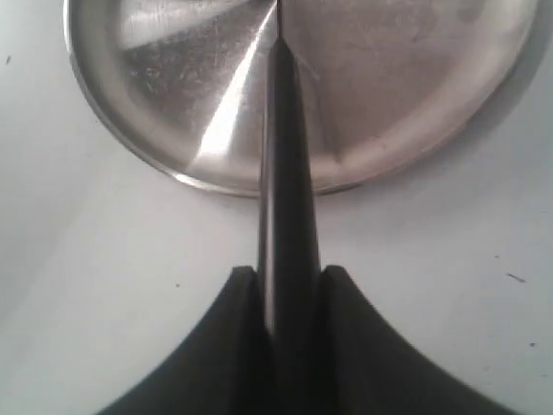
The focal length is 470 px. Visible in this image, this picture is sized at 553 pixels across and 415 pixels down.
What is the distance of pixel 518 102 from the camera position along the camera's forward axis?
0.234m

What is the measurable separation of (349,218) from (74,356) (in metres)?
0.153

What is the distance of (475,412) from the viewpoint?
63 mm

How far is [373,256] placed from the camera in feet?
0.744

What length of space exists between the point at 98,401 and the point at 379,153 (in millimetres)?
182

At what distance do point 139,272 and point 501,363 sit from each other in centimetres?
17.4

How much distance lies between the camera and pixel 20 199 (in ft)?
0.877

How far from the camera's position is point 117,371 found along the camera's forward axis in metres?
0.235

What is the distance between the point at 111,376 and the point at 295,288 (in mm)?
166

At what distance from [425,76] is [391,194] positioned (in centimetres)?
6.5

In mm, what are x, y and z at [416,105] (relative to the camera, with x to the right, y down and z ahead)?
(71, -52, 239)

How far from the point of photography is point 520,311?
0.211 meters

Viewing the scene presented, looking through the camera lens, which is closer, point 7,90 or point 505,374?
point 505,374

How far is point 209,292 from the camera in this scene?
235 mm

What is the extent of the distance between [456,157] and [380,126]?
0.131ft

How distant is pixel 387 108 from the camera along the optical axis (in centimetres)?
24.1

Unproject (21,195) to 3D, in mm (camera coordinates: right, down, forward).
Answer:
(-143, -7, 268)

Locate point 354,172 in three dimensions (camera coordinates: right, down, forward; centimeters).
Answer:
(3.9, -1.7, 23.4)

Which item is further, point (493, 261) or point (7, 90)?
point (7, 90)

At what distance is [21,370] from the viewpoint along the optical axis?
0.798 ft
